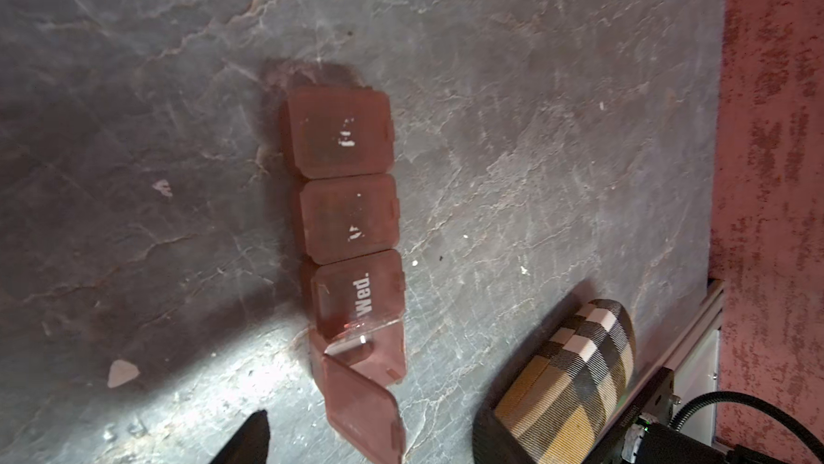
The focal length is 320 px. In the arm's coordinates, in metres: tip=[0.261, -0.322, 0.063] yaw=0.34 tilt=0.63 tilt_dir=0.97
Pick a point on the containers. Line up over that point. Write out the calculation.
Containers: pixel (347, 211)
Spot straight below the gripper: (323, 378)
Error right in the picture ≈ 0.008 m
Error up in the picture ≈ 0.060 m
Picture right, in the arm's axes = (cos(yaw), sin(yaw)) = (cos(0.34), sin(0.34)) = (0.943, 0.333)
Picture up, in the arm's axes = (-sin(yaw), cos(yaw)) = (-0.333, 0.943)
Move = error right × picture right + error up × picture up = 0.008 × (0.943, 0.333) + 0.060 × (-0.333, 0.943) = (-0.012, 0.059) m
New position = tip + move = (0.261, -0.322) + (-0.012, 0.059) = (0.249, -0.263) m
Distance to move = √((-0.012)² + 0.059²) = 0.060 m
Lined up before the move (within 0.02 m)? 0.060 ≥ 0.02, so no
